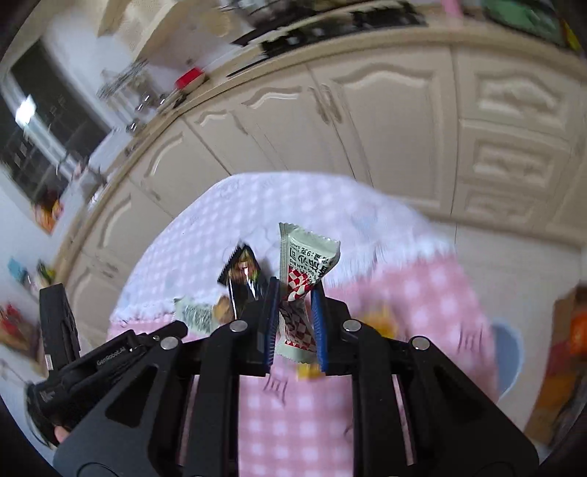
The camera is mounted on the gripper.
the surface at (314, 197)-the surface at (461, 297) closer to camera: the surface at (461, 297)
the surface at (440, 292) camera depth: 141 mm
depth to the surface at (130, 310): 298 mm
the surface at (130, 310)–the surface at (314, 197) distance: 360 mm
far object the surface at (447, 262) vs the surface at (348, 76): the surface at (348, 76)
